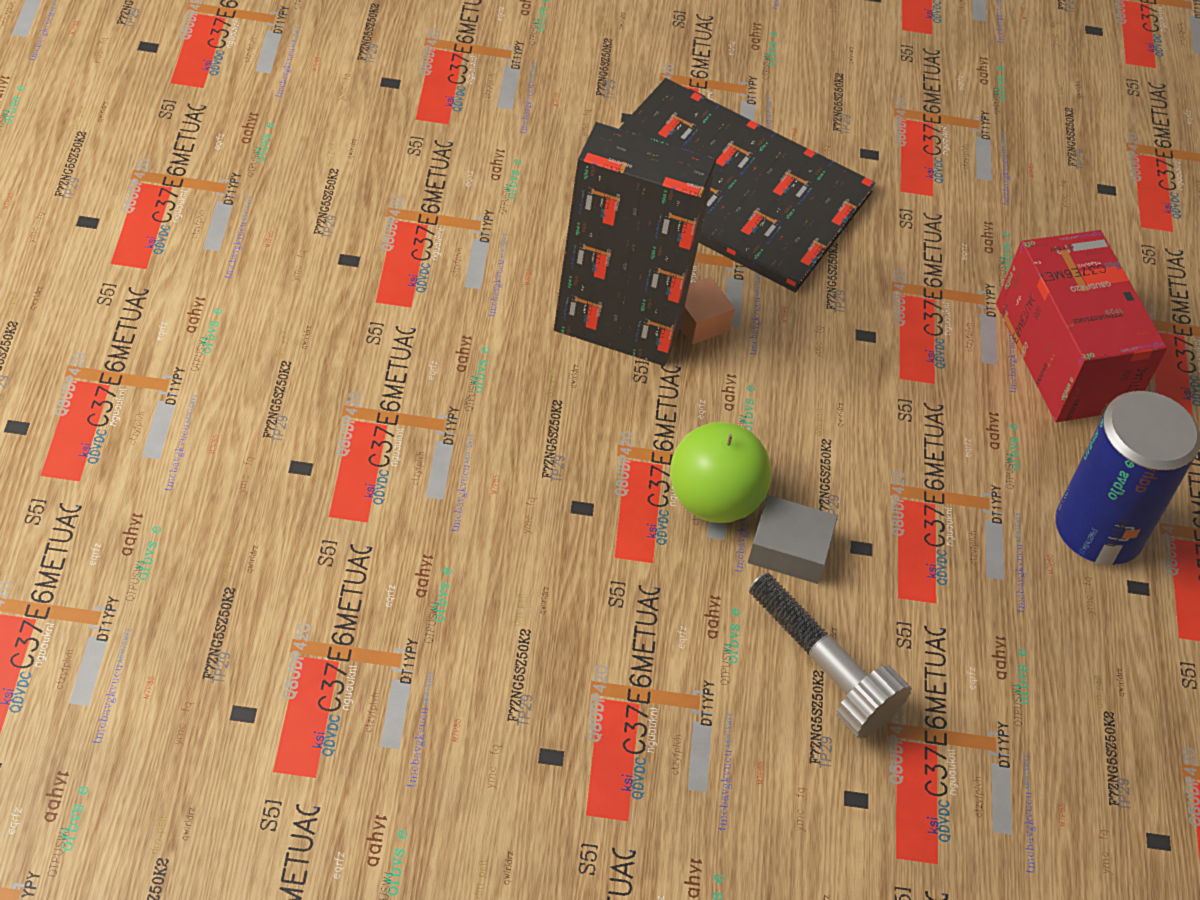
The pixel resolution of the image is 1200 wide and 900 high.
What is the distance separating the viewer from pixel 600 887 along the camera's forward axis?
4.098 feet

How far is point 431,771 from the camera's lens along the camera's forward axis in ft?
4.212

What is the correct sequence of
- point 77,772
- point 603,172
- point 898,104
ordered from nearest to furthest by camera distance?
1. point 77,772
2. point 603,172
3. point 898,104

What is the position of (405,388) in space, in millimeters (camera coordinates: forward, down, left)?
(1466, -44, 140)

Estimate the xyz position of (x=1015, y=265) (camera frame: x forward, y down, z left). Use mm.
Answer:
(1537, -139, -313)

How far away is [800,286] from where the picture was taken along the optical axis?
156.9cm

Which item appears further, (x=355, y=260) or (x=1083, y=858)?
(x=355, y=260)

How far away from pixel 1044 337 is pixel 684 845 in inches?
19.33

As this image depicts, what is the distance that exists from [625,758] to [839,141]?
23.90 inches

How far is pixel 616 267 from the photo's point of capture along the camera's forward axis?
1.440 metres

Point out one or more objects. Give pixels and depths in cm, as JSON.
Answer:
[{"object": "bolt", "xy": [859, 687], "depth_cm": 130.4}, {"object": "can", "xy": [1127, 477], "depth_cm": 135.9}]

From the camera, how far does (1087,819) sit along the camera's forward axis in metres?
1.315

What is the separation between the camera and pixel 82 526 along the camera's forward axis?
136.5cm

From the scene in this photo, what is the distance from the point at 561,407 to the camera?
57.93 inches

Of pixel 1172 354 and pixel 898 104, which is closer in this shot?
pixel 1172 354

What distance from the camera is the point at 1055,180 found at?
5.484 feet

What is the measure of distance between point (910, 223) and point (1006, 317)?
0.385ft

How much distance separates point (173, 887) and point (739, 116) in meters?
0.782
